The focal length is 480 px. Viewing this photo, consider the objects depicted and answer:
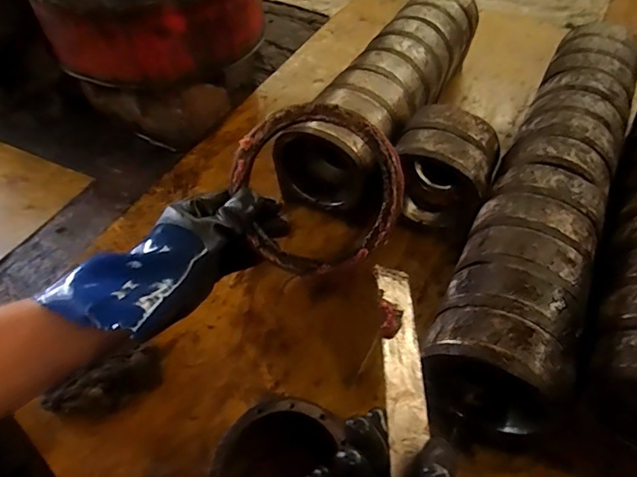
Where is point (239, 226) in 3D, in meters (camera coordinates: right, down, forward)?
(-0.072, -0.011, 0.443)

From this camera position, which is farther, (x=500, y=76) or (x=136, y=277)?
(x=500, y=76)

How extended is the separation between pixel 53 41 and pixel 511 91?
4.126 feet

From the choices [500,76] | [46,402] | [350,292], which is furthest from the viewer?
[500,76]

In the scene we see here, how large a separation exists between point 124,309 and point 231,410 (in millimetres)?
573

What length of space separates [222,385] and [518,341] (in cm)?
53.1

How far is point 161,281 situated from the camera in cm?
37.9

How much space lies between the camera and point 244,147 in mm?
449

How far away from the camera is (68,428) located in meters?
0.842

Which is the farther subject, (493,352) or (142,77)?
(142,77)

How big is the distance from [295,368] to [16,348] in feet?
1.998

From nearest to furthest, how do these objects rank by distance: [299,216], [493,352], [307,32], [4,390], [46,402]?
[4,390], [493,352], [46,402], [299,216], [307,32]

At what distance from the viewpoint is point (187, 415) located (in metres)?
0.861

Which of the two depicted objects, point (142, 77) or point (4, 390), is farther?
point (142, 77)

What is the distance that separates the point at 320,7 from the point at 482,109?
82.0 cm

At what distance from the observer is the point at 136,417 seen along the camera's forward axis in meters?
0.862

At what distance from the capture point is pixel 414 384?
39.8 cm

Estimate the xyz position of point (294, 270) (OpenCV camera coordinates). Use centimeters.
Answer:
(-2.3, 3.1, 46.2)

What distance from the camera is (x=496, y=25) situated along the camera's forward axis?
174.4 centimetres

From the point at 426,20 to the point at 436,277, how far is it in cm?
71.1

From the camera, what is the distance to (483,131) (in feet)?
3.270

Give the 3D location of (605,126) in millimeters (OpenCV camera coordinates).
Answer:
(618, -242, 996)

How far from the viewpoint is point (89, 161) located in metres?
1.287
